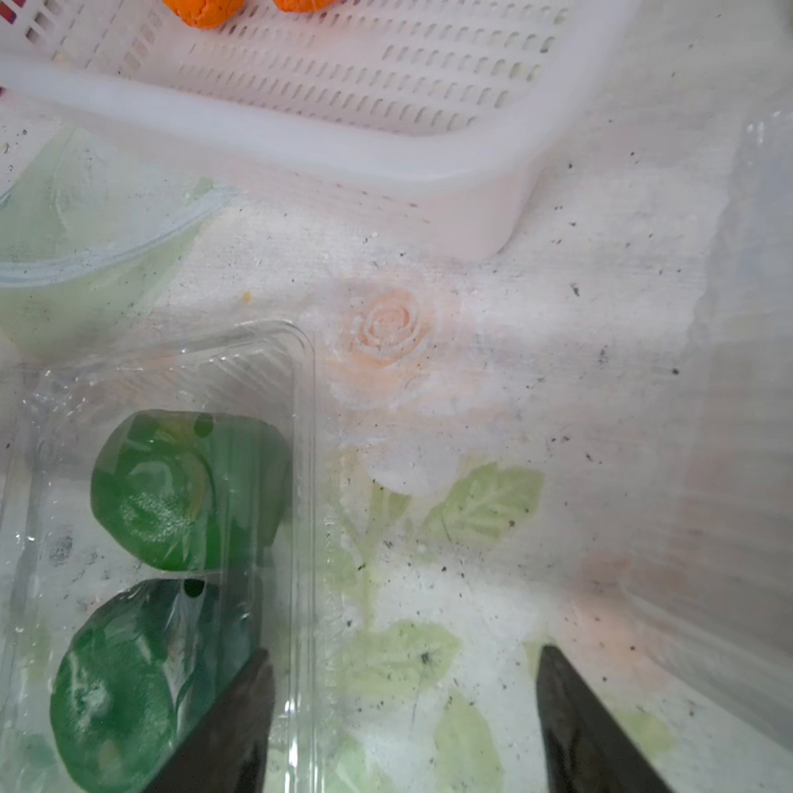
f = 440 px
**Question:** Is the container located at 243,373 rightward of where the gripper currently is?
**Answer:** no

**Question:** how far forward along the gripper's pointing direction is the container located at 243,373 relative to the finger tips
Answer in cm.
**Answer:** 15.7

